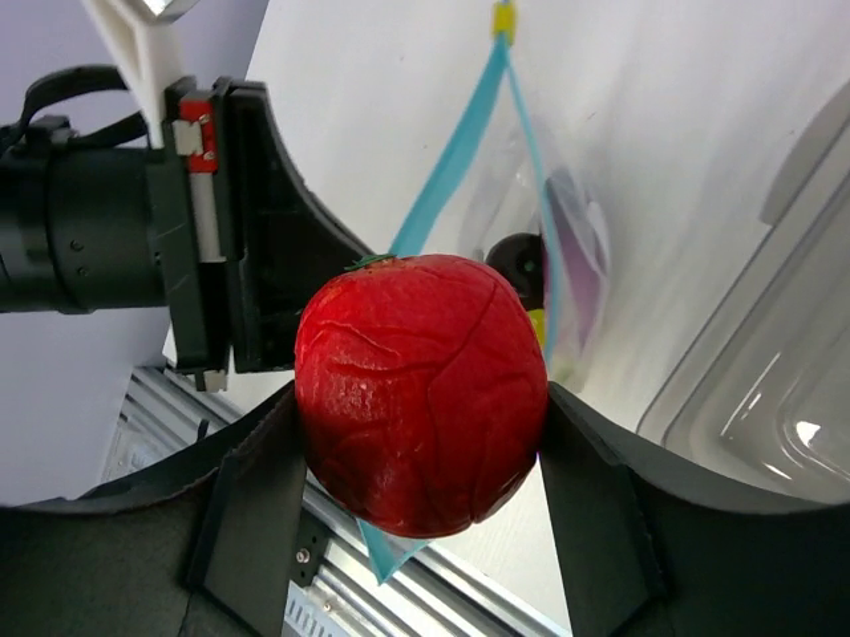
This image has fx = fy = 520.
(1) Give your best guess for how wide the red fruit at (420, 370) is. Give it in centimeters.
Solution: 5.8
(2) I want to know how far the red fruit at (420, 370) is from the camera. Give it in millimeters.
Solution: 109
